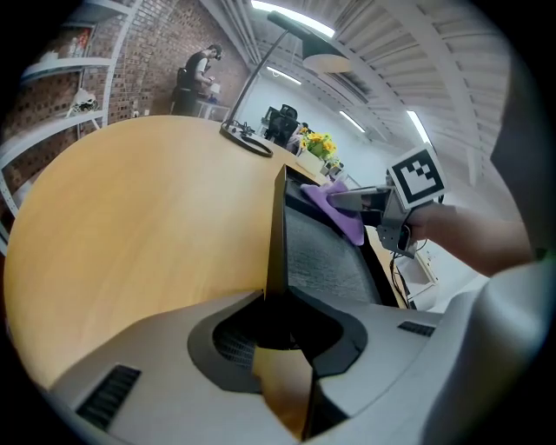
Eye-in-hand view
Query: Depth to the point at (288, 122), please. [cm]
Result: It's 164.7 cm away.
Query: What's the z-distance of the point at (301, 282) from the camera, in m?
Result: I'd estimate 0.128 m.
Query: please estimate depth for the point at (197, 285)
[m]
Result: I'd say 0.087 m.
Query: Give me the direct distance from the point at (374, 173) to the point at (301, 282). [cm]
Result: About 502.4 cm apart.
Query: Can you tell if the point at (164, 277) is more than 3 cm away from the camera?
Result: Yes.
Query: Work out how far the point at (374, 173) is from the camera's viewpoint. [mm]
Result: Roughly 3664 mm.
